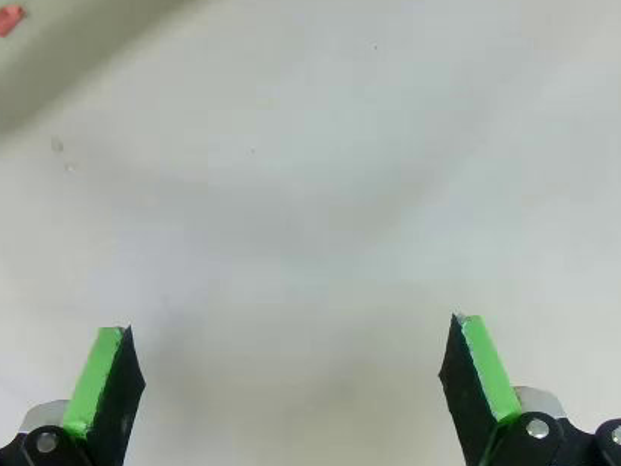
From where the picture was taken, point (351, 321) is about twenty-three centimetres away.
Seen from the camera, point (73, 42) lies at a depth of twenty-four centimetres.
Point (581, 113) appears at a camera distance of twenty-three centimetres.
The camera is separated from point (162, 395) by twenty-four centimetres.
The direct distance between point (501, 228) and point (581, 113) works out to seven centimetres.
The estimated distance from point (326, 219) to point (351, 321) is five centimetres.
